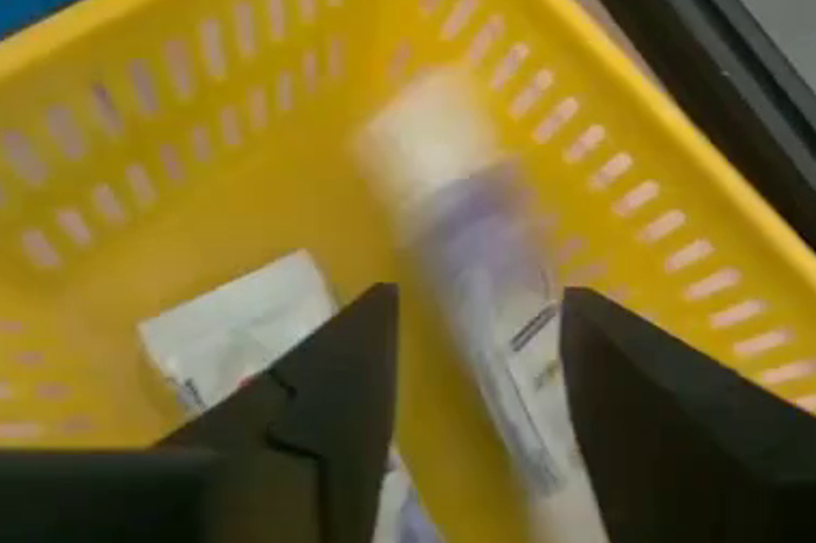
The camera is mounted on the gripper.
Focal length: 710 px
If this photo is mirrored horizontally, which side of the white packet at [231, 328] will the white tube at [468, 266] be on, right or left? left
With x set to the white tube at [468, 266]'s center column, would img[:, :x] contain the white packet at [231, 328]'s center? yes
